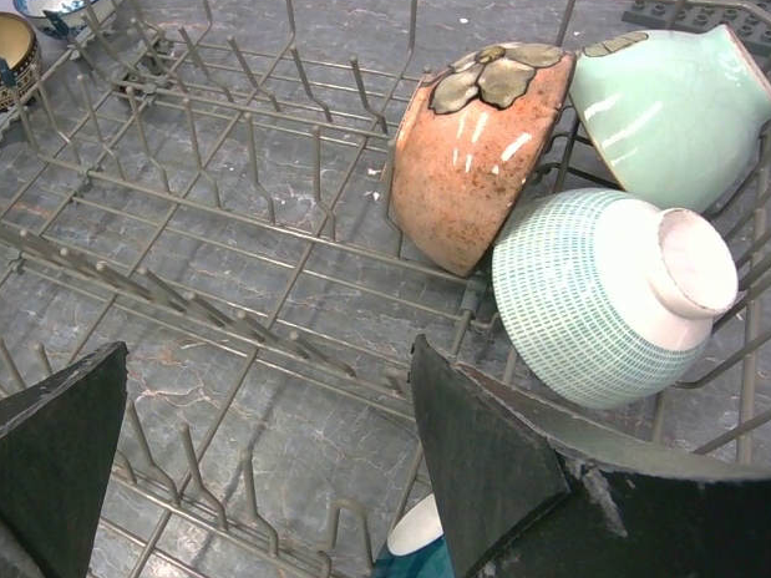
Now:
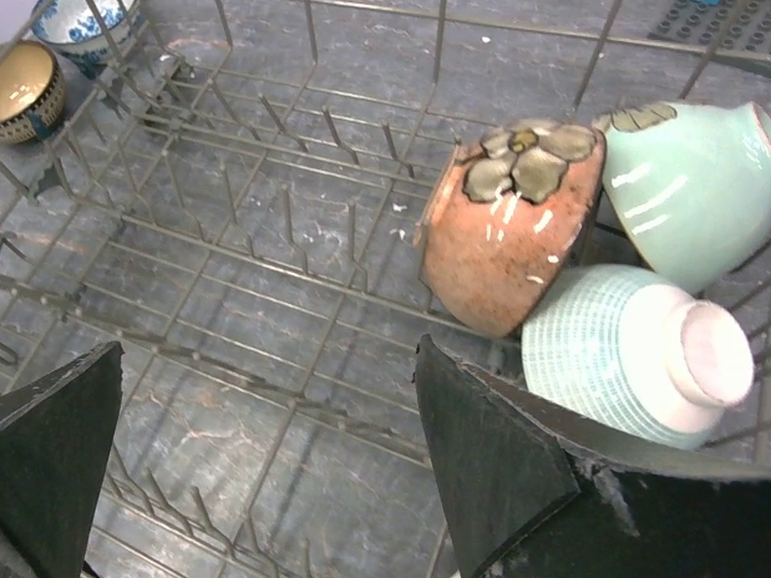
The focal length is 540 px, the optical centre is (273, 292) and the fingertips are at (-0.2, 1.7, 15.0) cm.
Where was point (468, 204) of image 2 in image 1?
[433, 117]
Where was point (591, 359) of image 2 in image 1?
[566, 277]
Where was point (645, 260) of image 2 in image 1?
[623, 188]
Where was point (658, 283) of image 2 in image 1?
[633, 198]
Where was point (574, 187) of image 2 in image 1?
[542, 90]
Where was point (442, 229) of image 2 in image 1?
[408, 150]
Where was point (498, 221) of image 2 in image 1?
[464, 129]
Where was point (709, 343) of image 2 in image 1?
[686, 249]
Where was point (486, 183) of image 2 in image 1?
[452, 95]
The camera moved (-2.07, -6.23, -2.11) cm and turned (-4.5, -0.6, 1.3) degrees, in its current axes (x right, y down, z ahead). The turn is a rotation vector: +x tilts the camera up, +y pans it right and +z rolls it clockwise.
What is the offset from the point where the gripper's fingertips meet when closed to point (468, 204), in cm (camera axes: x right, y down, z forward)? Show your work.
Same point in image 1: (433, 117)
Lens distortion: small
Without the rotation = (433, 117) rotated by (4.5, 0.6, -1.3) degrees = (439, 64)
Disparity in y = 64 - 204 = -140 px
Pixels from centre = 64 - 292 = -228 px
Depth = (focal length * move down - pixels from centre * move ahead) / disparity = (540 * (-6.23) - (-228) * (-2.11)) / (-140) = (-3364.2 - 481.08) / (-140) = -3845.28 / (-140) = 27.5 cm
Right of the camera = (x - centre x) * depth / focal length = (468 - 273) * 27.5 / 540 = 9.9 cm
Down from the camera = (y - centre y) * depth / focal length = (204 - 292) * 27.5 / 540 = -4.5 cm
Offset = (right, down, depth) - fingertips = (9.9, -4.5, 27.5) - (-0.2, 1.7, 15.0) = (10.1, -6.2, 12.5) cm
If I closed now, would that point be between the fingertips? no
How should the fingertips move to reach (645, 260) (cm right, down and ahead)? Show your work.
Same point in image 1: (623, 188)
Lens distortion: small
Without the rotation = (623, 188) rotated by (4.5, 0.6, -1.3) degrees = (635, 134)
Disparity in y = 134 - 260 = -126 px
Pixels from centre = 134 - 292 = -158 px
Depth = (focal length * move down - pixels from centre * move ahead) / disparity = (540 * (-6.23) - (-158) * (-2.11)) / (-126) = (-3364.2 - 333.38) / (-126) = -3697.58 / (-126) = 29.3 cm
Right of the camera ~ 20.4 cm
Down from the camera ~ -1.7 cm
Offset = (right, down, depth) - fingertips = (20.4, -1.7, 29.3) - (-0.2, 1.7, 15.0) = (20.6, -3.4, 14.3) cm
If I closed now, would that point be between the fingertips? no
